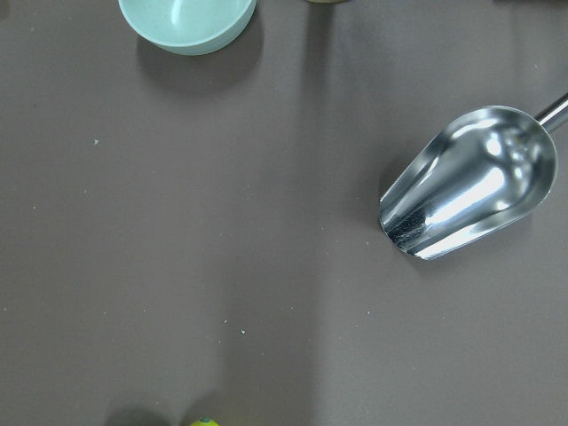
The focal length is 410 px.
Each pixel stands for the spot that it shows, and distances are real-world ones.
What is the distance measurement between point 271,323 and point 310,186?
0.443 ft

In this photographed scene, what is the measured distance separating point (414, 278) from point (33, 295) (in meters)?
0.383

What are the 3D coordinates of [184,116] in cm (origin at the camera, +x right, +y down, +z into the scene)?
(-10.3, -9.7, 42.0)

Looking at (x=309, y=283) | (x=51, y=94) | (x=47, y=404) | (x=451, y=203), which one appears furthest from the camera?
(x=51, y=94)

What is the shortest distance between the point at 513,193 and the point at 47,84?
1.566 feet

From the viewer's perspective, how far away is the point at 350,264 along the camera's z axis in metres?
0.382

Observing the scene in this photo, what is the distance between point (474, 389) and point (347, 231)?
0.574 feet

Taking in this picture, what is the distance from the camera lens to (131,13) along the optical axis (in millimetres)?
385

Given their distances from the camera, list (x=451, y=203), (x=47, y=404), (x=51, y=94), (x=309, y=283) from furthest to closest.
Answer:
(x=51, y=94) > (x=47, y=404) > (x=309, y=283) > (x=451, y=203)

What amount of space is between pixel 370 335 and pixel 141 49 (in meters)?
0.371

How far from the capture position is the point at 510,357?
13.96 inches

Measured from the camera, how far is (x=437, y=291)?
0.369 meters

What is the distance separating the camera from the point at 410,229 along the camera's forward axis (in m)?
0.363

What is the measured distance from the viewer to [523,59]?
1.239 ft

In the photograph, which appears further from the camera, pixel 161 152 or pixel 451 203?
pixel 161 152

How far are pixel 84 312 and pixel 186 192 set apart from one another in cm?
16.0

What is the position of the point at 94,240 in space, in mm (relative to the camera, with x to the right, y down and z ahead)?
(-195, 30, 421)

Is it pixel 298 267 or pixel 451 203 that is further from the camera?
pixel 298 267

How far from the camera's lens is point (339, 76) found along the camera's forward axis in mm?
401

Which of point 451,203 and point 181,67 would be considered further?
point 181,67

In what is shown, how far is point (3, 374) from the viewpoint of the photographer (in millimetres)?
420

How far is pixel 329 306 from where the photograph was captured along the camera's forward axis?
1.250 ft

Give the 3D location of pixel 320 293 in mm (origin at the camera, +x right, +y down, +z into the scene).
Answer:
(33, 76, 383)
